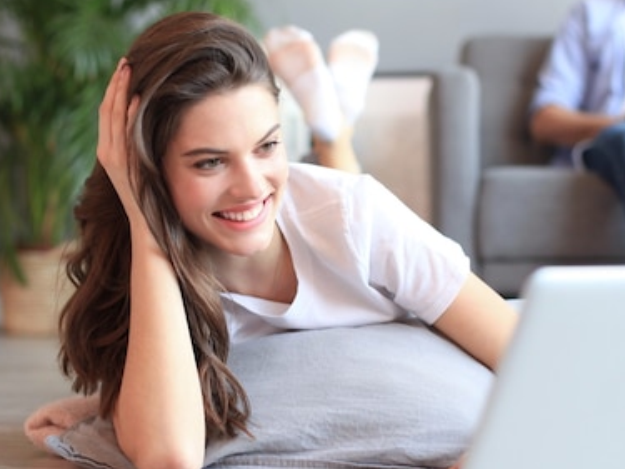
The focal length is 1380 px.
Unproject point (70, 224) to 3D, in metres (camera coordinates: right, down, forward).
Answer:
(-0.74, -0.03, 4.20)

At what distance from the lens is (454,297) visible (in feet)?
5.27

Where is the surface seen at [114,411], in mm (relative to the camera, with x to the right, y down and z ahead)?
(-239, 212, 1661)

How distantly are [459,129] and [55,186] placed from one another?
1305 millimetres

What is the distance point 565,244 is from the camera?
11.1 ft

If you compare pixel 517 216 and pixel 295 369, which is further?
pixel 517 216

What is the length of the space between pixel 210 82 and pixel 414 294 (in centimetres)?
36

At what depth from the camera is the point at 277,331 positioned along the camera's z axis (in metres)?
1.75

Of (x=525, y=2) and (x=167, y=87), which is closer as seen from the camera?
(x=167, y=87)

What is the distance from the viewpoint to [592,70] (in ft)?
12.3

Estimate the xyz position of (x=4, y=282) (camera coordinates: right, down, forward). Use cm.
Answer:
(-94, 15, 419)

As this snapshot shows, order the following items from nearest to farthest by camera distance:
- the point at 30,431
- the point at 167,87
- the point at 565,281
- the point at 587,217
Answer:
the point at 565,281, the point at 167,87, the point at 30,431, the point at 587,217

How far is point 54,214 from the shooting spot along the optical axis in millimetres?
4173

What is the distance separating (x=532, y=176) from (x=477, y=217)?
0.56 ft

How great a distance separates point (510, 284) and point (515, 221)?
0.17 metres

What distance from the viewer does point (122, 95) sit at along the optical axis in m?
1.51

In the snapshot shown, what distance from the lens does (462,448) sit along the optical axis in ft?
5.20

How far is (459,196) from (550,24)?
1.01 metres

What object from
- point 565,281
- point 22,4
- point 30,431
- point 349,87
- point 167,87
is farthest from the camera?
point 22,4

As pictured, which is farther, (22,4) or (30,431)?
(22,4)

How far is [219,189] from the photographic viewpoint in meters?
1.47

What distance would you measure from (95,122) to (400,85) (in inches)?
34.3

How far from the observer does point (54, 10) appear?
159 inches
